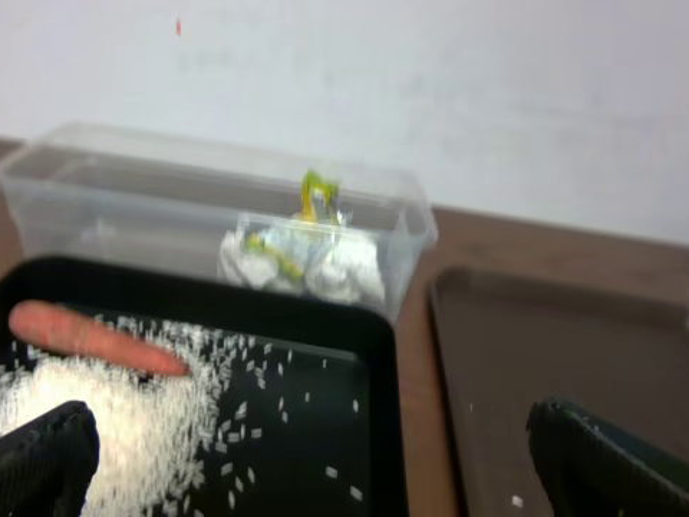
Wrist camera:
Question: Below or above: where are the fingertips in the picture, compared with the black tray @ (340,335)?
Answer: below

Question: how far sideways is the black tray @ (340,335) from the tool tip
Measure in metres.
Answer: 0.023 to the right

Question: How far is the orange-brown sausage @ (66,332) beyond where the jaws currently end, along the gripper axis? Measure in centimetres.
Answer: 18.2

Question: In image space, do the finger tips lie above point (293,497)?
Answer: yes

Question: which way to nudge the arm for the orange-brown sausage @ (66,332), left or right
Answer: left

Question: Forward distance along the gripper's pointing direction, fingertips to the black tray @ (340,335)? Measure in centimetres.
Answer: 21.9

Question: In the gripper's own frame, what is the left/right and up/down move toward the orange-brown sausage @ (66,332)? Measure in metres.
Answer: 0.160 to the left / 0.105 down

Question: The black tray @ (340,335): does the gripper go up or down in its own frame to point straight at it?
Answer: down

